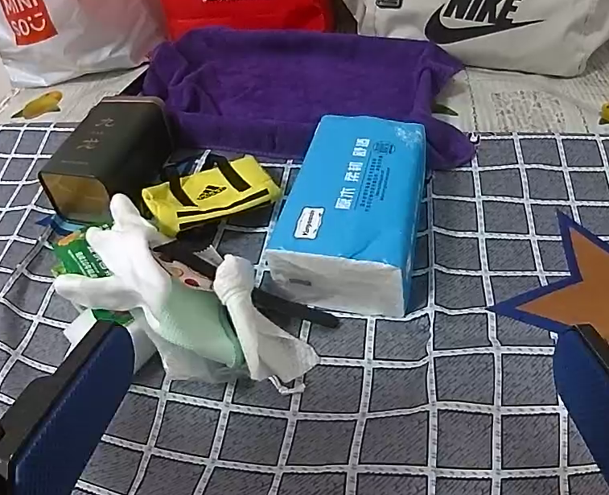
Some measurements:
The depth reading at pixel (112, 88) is 607 millimetres.
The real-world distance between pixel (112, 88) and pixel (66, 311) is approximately 368 millimetres.
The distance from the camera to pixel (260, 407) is 301 millimetres.
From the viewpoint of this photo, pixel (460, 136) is 435 millimetres away.
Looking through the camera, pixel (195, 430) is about 293 millimetres away.
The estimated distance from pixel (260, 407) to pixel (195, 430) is 44 millimetres.
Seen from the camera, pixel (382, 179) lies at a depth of 340 millimetres.
